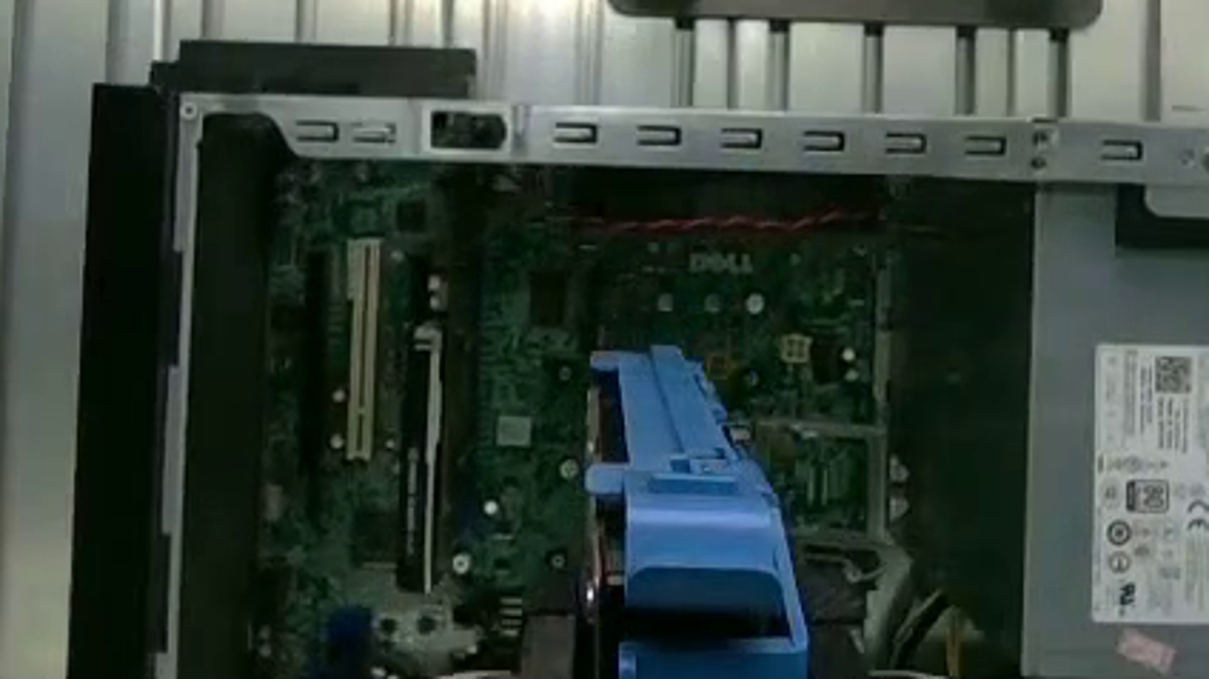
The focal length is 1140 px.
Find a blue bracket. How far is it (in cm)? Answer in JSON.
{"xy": [717, 657], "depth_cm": 12.6}
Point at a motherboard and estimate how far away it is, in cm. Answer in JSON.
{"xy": [446, 300], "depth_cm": 39.4}
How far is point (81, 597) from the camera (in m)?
0.294
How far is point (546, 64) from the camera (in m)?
0.478
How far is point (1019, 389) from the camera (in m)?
0.326
